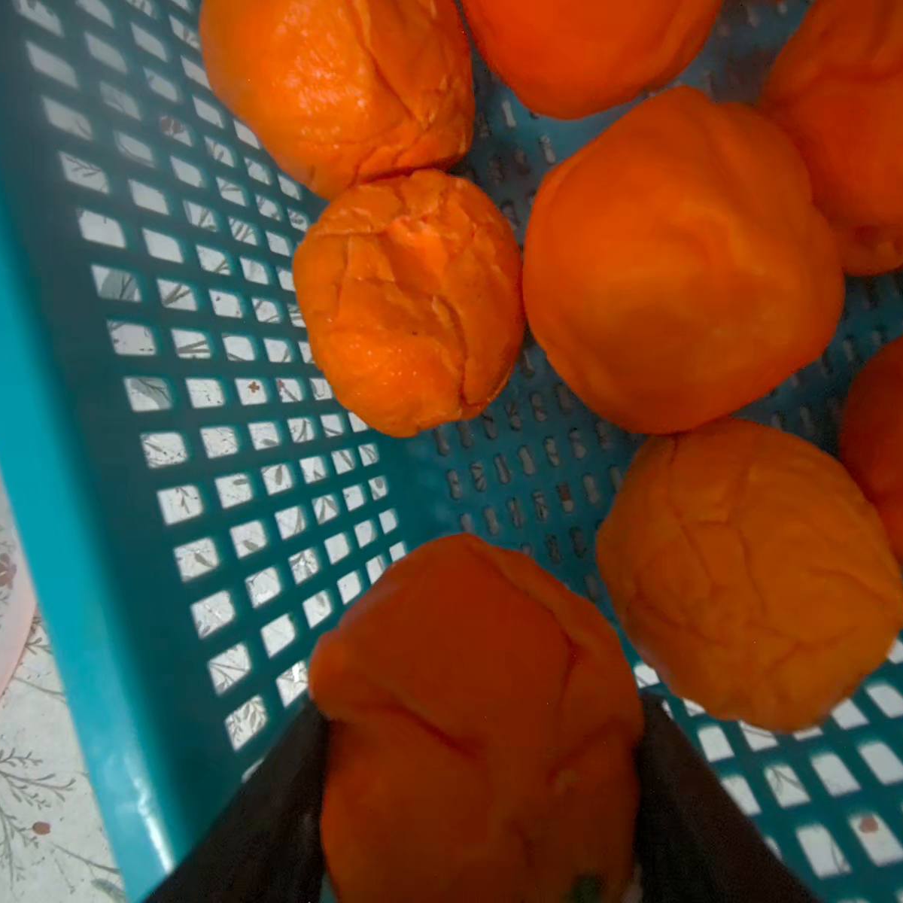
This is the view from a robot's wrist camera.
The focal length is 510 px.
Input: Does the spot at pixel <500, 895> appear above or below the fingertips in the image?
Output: Below.
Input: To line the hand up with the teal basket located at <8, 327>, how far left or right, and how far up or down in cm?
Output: Left 8.0 centimeters / up 6.7 centimeters.
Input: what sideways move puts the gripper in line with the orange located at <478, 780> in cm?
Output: Left 0.2 centimeters.
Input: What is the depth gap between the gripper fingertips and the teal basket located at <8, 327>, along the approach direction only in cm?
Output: 1.9 centimeters.
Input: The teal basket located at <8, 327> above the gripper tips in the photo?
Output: Yes.
